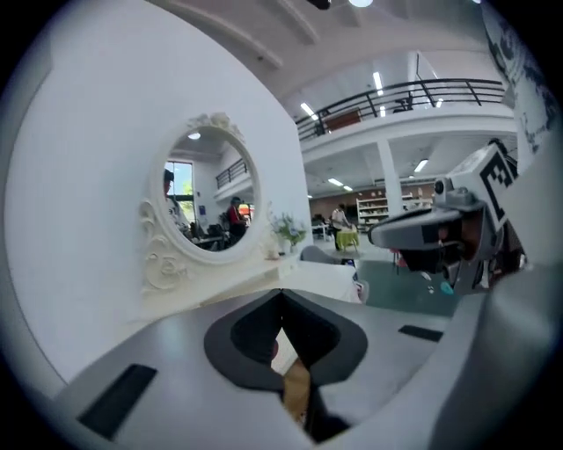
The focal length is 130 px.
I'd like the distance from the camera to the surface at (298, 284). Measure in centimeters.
Maybe 58.7 cm.
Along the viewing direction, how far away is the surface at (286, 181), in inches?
Approximately 37.5 in.
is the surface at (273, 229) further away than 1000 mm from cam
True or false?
false
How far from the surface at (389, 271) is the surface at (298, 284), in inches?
Estimated: 90.3 in.
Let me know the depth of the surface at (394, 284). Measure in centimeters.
Maybe 146.7 cm.
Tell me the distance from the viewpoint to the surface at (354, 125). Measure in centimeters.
I'd say 214.2 cm.
